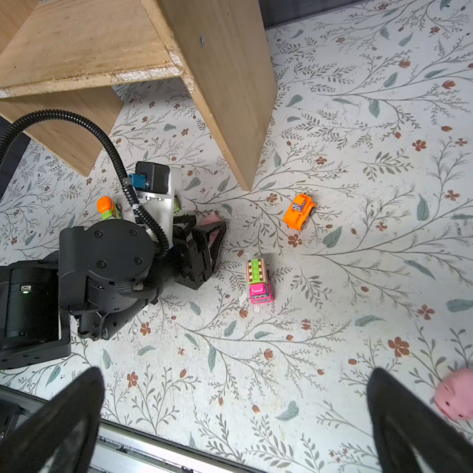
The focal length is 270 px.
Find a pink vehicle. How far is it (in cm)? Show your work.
Location: (261, 294)
Opposite edges: (253, 259), (262, 303)
Span in pixels = sqrt((262 - 253)^2 + (303 - 259)^2) = 45 px
Actual span: about 5.4 cm
Distance = focal length * actual span / span in pixels = 270 * 5.4 / 45 = 32.4 cm
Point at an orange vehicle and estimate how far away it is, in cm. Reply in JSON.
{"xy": [295, 219], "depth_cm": 35.8}
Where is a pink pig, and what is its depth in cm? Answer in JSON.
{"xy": [463, 391], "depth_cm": 23.6}
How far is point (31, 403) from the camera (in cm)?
41.1
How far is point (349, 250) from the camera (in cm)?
34.0
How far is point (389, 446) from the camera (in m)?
0.083
